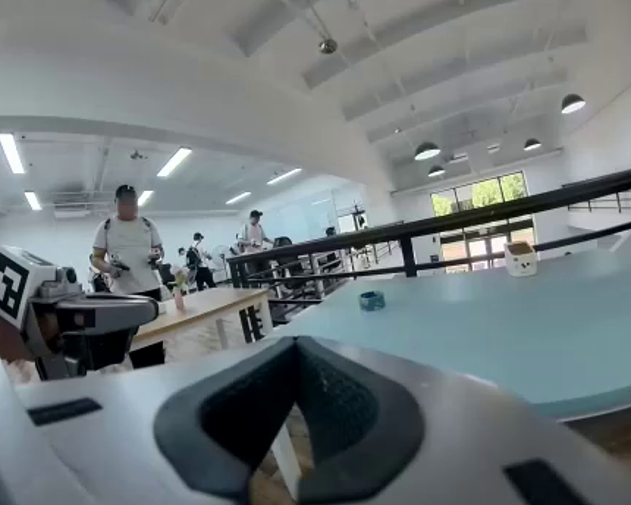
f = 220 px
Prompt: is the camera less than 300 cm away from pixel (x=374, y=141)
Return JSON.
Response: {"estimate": false}

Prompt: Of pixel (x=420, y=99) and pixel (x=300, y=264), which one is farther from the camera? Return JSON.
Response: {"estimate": "pixel (x=420, y=99)"}

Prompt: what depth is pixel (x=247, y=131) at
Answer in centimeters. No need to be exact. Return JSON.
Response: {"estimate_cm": 208}

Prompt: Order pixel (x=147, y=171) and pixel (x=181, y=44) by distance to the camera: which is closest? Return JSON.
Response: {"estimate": "pixel (x=181, y=44)"}

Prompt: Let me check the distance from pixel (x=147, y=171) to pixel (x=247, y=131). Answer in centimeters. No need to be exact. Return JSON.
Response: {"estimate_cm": 335}

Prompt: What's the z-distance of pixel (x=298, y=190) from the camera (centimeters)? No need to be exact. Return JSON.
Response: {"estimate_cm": 513}

